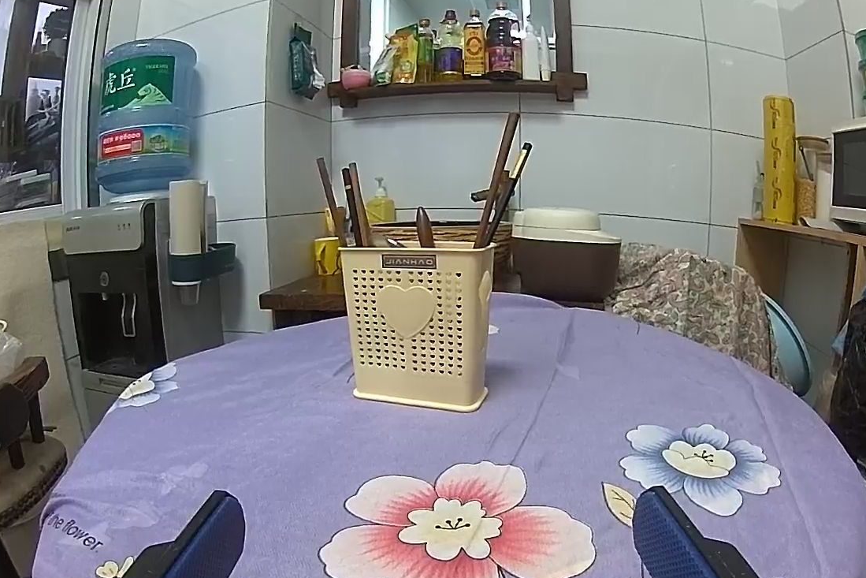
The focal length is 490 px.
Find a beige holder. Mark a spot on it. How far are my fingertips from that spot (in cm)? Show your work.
Where the fingertips would meet: pixel (443, 487), depth ≈ 12.9 cm
Beige holder: pixel (414, 302), depth ≈ 44.1 cm
Ahead = object depth - fingertip depth = 44.1 - 12.9 = 31.2 cm
Right of the fingertips ≈ -2.3 cm
Down from the fingertips ≈ -8.3 cm
Distance = √(ahead² + right² + down²) = √(31.2² + (-2.3)² + (-8.3)²) = 32.4 cm
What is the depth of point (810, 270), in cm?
107.3
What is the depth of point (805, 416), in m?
0.403
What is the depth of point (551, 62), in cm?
119.6
